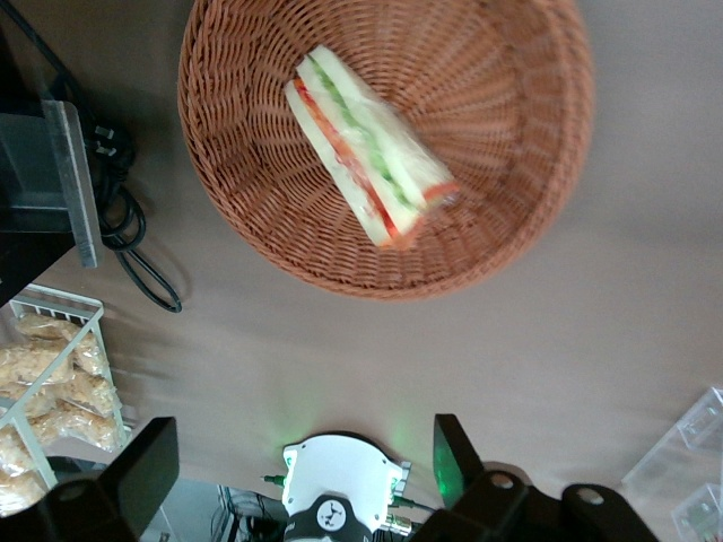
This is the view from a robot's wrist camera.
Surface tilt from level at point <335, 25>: 7 degrees
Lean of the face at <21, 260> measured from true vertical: 4 degrees
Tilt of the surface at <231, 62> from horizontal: 60 degrees
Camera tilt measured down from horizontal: 53 degrees
